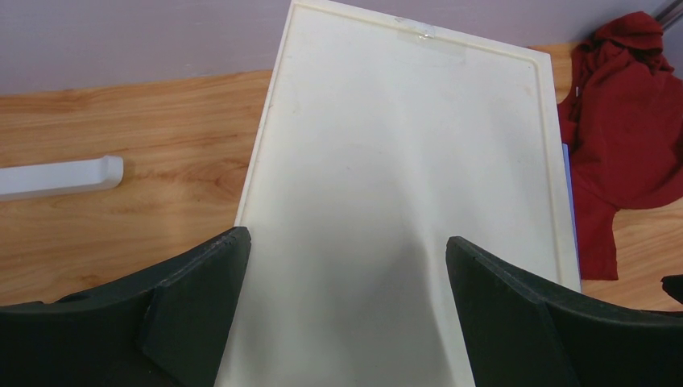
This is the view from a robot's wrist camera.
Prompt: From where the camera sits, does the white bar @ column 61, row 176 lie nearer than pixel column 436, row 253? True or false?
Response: False

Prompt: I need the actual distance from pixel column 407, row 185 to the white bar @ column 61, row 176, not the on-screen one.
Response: 37.7 cm

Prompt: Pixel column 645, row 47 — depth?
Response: 53.7 cm

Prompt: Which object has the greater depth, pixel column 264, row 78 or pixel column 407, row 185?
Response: Pixel column 264, row 78

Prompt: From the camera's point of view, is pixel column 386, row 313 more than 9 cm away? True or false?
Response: True

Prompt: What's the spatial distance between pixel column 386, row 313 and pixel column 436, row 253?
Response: 3.7 cm

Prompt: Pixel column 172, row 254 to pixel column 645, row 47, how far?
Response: 73.5 cm

